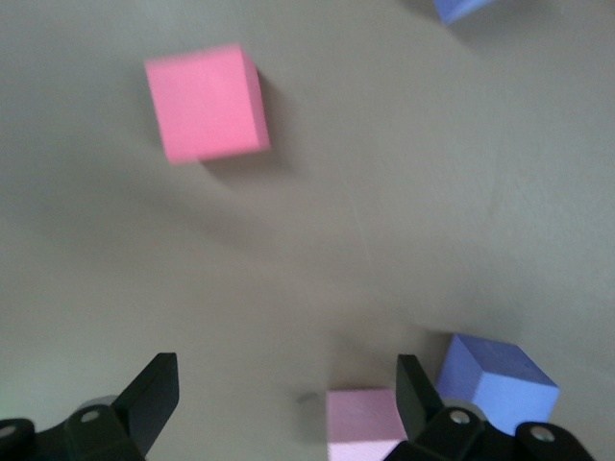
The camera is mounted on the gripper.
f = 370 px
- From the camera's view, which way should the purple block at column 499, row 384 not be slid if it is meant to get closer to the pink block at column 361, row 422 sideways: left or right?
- Right
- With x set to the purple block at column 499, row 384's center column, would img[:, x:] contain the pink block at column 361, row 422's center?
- No
